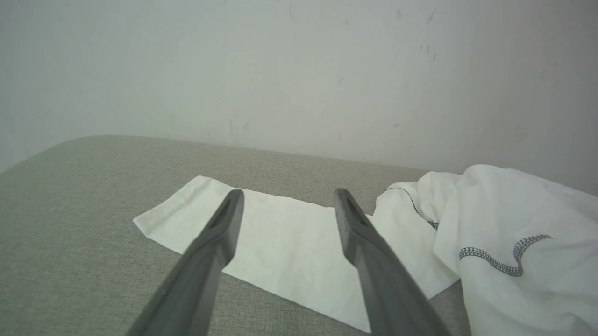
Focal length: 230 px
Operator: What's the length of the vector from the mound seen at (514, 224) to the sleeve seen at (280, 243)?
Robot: ~20.5 cm
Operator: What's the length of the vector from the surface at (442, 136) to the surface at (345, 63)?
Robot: ~30.0 cm
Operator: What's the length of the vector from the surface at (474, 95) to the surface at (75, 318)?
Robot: ~69.8 cm
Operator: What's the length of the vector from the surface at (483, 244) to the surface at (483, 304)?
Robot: ~5.3 cm
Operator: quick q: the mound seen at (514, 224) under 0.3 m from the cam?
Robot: yes
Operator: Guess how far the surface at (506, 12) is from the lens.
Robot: ~40.7 cm
